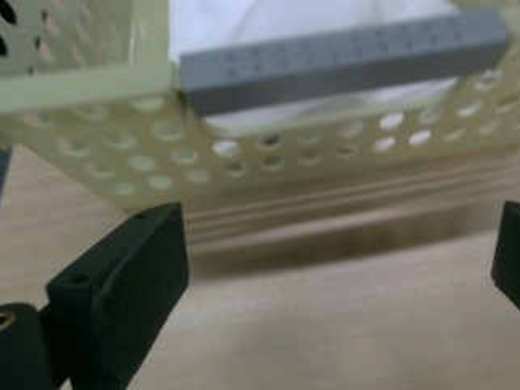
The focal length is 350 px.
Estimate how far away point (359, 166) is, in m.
0.157
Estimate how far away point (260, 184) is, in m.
0.157
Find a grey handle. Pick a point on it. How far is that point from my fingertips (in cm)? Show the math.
Where the fingertips would meet: pixel (334, 218), depth ~ 11.4 cm
Grey handle: pixel (342, 57), depth ~ 8.2 cm
Ahead = object depth - fingertip depth = 8.2 - 11.4 = -3.2 cm
Right of the fingertips ~ -0.1 cm
Down from the fingertips ~ -4.0 cm
Total distance = sqrt(ahead**2 + right**2 + down**2) = sqrt((-3.2)**2 + (-0.1)**2 + (-4.0)**2) = 5.1 cm
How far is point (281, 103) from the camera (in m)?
0.090
